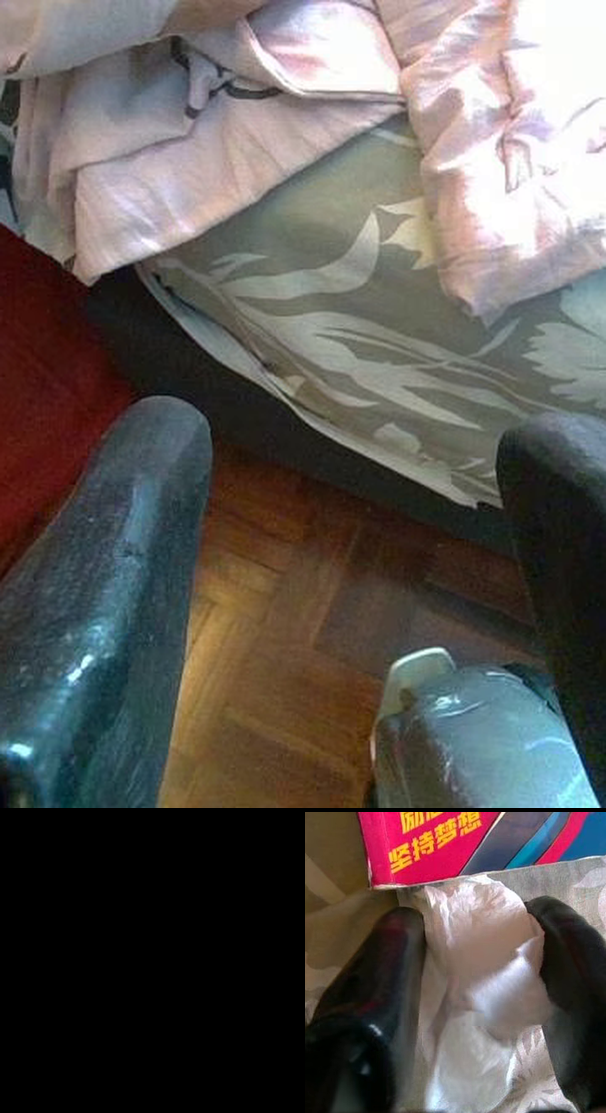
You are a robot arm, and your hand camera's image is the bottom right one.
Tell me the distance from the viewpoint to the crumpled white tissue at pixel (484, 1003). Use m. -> 0.08 m
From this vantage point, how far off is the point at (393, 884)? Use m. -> 0.09 m
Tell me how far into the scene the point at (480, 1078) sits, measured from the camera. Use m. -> 0.09 m
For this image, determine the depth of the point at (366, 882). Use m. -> 0.10 m
